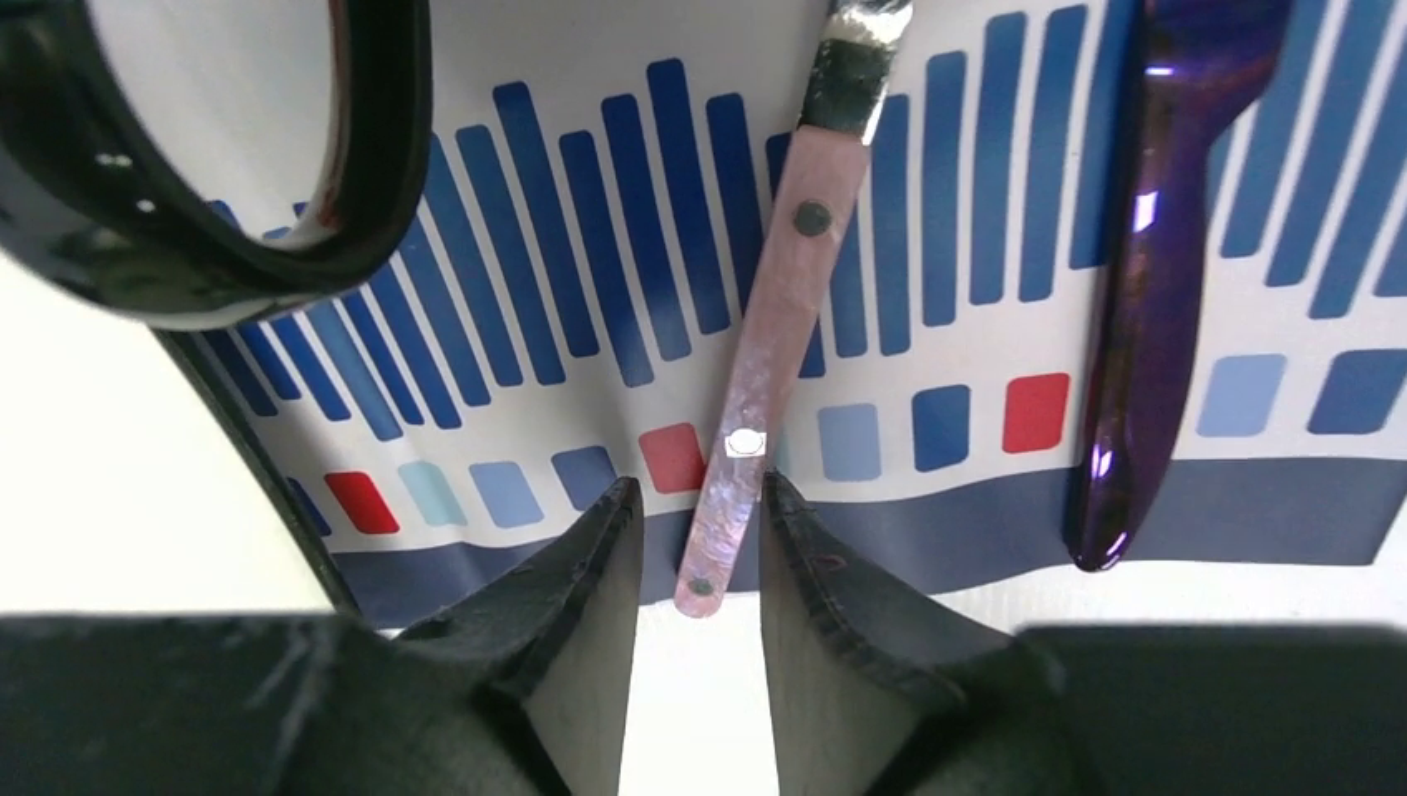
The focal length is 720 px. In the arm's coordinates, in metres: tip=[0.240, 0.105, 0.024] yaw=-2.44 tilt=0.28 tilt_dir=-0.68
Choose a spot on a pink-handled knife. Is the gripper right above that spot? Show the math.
Pink-handled knife: at (828, 156)
Spot straight below the gripper: (699, 488)
Gap right in the picture ≈ 0.020 m
Gap up in the picture ≈ 0.069 m
Picture right, in the arm's axes = (cos(yaw), sin(yaw)) = (cos(-2.44), sin(-2.44)) = (-0.764, -0.645)
Picture up, in the arm's axes = (-sin(yaw), cos(yaw)) = (0.645, -0.764)
Move = gap right · picture right + gap up · picture up = 0.020 · (-0.764, -0.645) + 0.069 · (0.645, -0.764) = (0.029, -0.066) m
Goal = tip + move = (0.240, 0.105) + (0.029, -0.066) = (0.269, 0.039) m
Distance to move = √(0.029² + (-0.066)²) = 0.072 m
Lined up (within 0.02 m)? 0.072 ≥ 0.02, so no
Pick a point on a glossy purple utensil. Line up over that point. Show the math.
Glossy purple utensil: at (1208, 40)
Spot straight below the gripper: (699, 488)
Gap right in the picture ≈ 0.072 m
Gap up in the picture ≈ 0.086 m
Picture right, in the arm's axes = (cos(yaw), sin(yaw)) = (cos(-2.44), sin(-2.44)) = (-0.764, -0.645)
Picture up, in the arm's axes = (-sin(yaw), cos(yaw)) = (0.645, -0.764)
Move = gap right · picture right + gap up · picture up = 0.072 · (-0.764, -0.645) + 0.086 · (0.645, -0.764) = (0.000, -0.112) m
Goal = tip + move = (0.240, 0.105) + (0.000, -0.112) = (0.240, -0.007) m
Distance to move = √(0.000² + (-0.112)²) = 0.112 m
Lined up before the move (within 0.02 m)? 0.112 ≥ 0.02, so no
